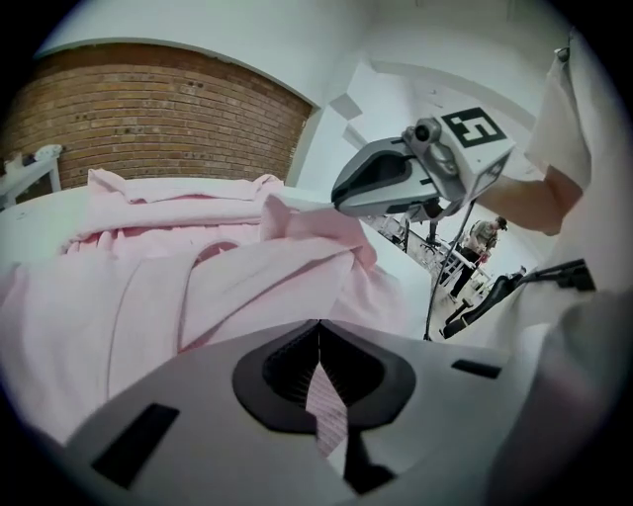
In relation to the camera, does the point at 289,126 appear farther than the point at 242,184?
Yes

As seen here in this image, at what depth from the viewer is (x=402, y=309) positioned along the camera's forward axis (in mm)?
216

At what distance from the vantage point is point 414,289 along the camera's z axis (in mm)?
311

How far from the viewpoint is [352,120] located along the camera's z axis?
60.09 inches

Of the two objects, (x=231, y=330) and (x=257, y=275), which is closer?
(x=231, y=330)

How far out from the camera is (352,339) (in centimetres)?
7.7

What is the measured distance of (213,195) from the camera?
258 millimetres

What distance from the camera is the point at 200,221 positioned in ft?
0.620

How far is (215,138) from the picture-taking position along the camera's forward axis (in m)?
0.884

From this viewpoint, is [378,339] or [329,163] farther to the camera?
[329,163]

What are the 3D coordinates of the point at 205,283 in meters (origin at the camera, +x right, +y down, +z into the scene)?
(-0.102, 0.032, 0.118)

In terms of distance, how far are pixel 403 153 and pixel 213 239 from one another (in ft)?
0.849

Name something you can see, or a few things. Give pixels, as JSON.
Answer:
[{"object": "brick wall", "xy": [149, 110]}]

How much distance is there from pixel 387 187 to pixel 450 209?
81 millimetres

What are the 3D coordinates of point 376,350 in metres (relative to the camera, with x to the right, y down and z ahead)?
(0.030, 0.051, 0.064)

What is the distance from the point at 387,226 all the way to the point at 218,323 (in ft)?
15.715

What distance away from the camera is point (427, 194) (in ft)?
0.395

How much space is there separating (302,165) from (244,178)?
60.6 cm
